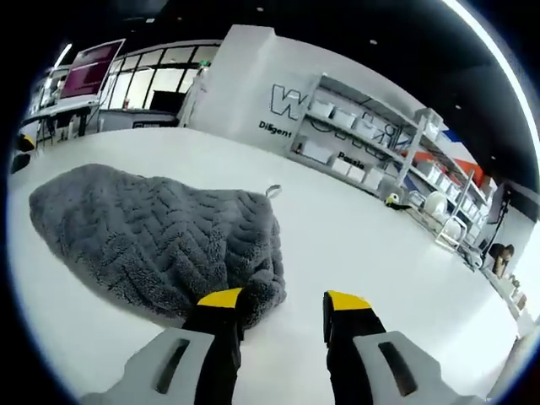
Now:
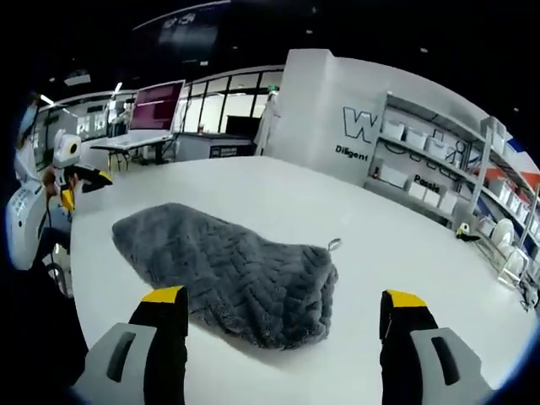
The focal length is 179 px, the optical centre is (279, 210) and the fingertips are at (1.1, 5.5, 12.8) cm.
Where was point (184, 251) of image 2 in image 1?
[96, 206]
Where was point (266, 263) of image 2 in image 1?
[195, 212]
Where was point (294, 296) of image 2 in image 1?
[237, 252]
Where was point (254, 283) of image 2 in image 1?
[183, 237]
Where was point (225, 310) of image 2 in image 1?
[150, 277]
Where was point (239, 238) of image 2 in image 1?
[160, 187]
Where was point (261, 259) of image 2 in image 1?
[189, 208]
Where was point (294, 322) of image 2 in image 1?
[243, 288]
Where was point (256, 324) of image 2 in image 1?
[193, 294]
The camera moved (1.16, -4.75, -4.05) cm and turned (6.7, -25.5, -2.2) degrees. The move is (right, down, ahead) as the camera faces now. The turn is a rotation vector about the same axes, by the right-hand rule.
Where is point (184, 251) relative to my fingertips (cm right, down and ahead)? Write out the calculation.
Same point in image 1: (96, 206)
Lens distortion: too large to triangulate
Estimated depth ≈ 21.0 cm
Right of the camera ≈ -12.7 cm
Down from the camera ≈ 5.5 cm
From the fingertips = (right, down, depth) − fingertips = (-12.7, 5.5, 21.0) − (1.1, 5.5, 12.8) = (-13.8, 0.0, 8.2) cm
Would closing now pinch that exact spot? no
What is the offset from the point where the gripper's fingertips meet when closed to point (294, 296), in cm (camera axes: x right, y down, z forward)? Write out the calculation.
Same point in image 1: (237, 252)
Lens distortion: too large to triangulate
Estimated depth ≈ 17.5 cm
Right of the camera ≈ 1.5 cm
Down from the camera ≈ 9.2 cm
From the fingertips = (right, down, depth) − fingertips = (1.5, 9.2, 17.5) − (1.1, 5.5, 12.8) = (0.4, 3.7, 4.7) cm
Would closing now pinch that exact spot? no
